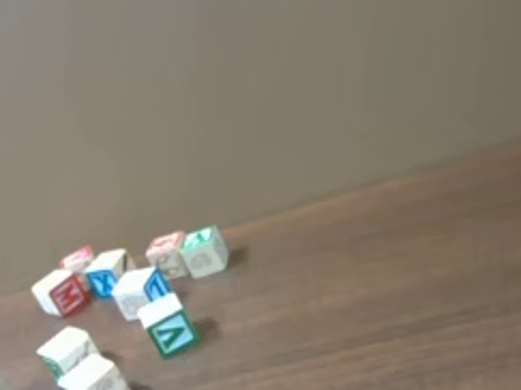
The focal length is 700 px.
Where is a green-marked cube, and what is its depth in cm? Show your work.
Position in the image: (166, 320)
Edge pixels: (155, 302), (183, 350)
Apparent size = √((183 − 155)² + (350 − 302)²) = 56 px
Real size ≈ 4.1 cm
Depth = focal length × real size ÷ apparent size = 700 × 4.1 ÷ 56 = 51.2 cm
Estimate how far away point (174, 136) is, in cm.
64.5
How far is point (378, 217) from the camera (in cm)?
59.1
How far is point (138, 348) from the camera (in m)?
0.533
